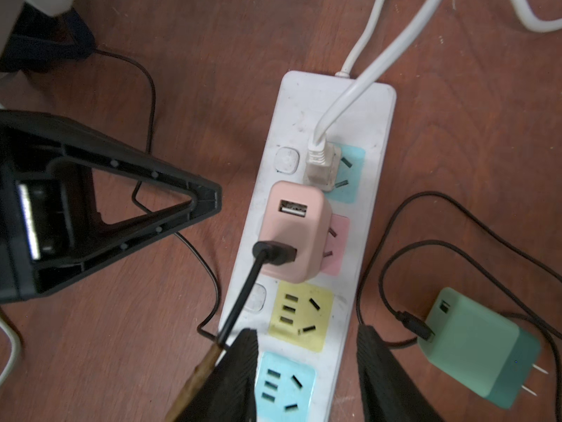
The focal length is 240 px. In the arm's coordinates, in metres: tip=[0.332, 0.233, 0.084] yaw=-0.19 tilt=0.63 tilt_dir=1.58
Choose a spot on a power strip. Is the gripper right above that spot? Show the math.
Power strip: pixel (304, 95)
Going straight down, the gripper lands at: (324, 316)
Error right in the picture: about -0.013 m
Error up in the picture: about 0.131 m
Picture right, in the arm's axes = (cos(yaw), sin(yaw)) = (cos(-0.19), sin(-0.19)) = (0.982, -0.189)
Picture up, in the arm's axes = (-sin(yaw), cos(yaw)) = (0.189, 0.982)
Move = error right * picture right + error up * picture up = -0.013 * (0.982, -0.189) + 0.131 * (0.189, 0.982) = (0.012, 0.131) m
Target = tip + move = (0.332, 0.233) + (0.012, 0.131) = (0.344, 0.364) m
Length of the move = sqrt(0.012^2 + 0.131^2) = 0.132 m
Lined up (within 0.02 m)? 0.132 >= 0.02, so no
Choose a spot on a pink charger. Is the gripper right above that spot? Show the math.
Pink charger: pixel (294, 231)
Going straight down, the gripper lands at: (324, 316)
Error right in the picture: about -0.008 m
Error up in the picture: about 0.042 m
Picture right, in the arm's axes = (cos(yaw), sin(yaw)) = (cos(-0.19), sin(-0.19)) = (0.982, -0.189)
Picture up, in the arm's axes = (-sin(yaw), cos(yaw)) = (0.189, 0.982)
Move = error right * picture right + error up * picture up = -0.008 * (0.982, -0.189) + 0.042 * (0.189, 0.982) = (0.000, 0.043) m
Target = tip + move = (0.332, 0.233) + (0.000, 0.043) = (0.332, 0.276) m
Length of the move = sqrt(0.000^2 + 0.043^2) = 0.043 m
Lined up (within 0.02 m)? 0.043 >= 0.02, so no
